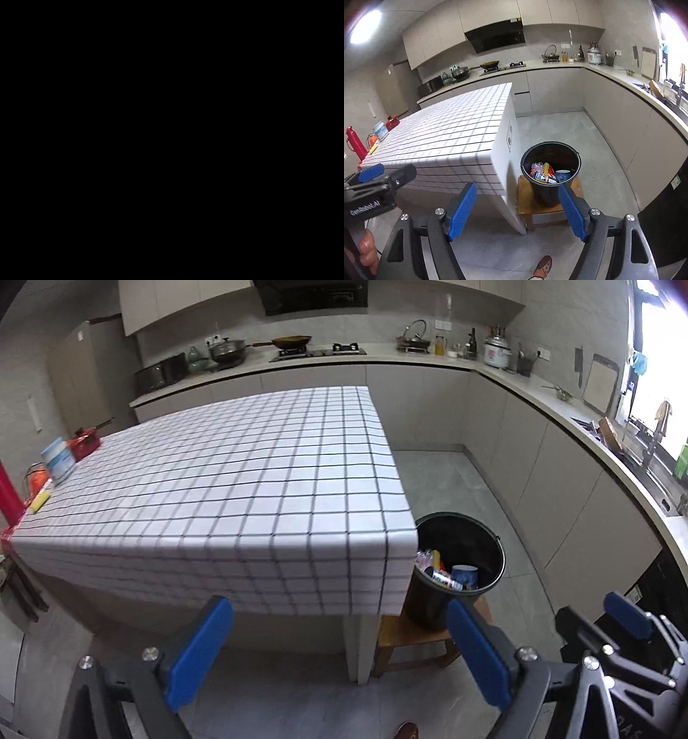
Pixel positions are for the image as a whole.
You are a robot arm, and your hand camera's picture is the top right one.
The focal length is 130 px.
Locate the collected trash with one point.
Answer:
[544,174]

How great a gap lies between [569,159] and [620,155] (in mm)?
981

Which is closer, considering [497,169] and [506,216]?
[497,169]

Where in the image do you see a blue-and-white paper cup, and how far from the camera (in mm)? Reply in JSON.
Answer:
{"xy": [562, 174], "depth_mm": 569}

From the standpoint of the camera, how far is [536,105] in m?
2.08

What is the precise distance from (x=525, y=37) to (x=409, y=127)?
2200mm

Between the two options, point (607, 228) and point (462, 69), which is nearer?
point (607, 228)

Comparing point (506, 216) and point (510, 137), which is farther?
point (510, 137)

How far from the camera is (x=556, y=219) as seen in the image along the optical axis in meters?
0.87

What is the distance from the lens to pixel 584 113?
199.2 centimetres

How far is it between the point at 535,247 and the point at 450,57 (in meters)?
3.08

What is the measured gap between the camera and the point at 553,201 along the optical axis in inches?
21.94

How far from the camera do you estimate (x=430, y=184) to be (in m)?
0.43

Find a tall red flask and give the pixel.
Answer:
(355,140)

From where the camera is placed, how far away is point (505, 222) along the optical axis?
37.54 inches

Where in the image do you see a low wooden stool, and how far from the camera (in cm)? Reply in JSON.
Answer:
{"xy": [526, 203], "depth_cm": 64.2}

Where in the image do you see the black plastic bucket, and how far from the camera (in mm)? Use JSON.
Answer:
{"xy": [572, 155], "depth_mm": 548}

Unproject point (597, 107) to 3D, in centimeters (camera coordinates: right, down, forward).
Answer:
(105.4, -44.6, 147.1)

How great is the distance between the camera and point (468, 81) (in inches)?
73.69

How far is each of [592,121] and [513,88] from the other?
1.29m

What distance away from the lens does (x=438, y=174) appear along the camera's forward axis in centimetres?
38.0

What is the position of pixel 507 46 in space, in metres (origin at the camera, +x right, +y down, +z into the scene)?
(-0.145, -1.654, 1.938)
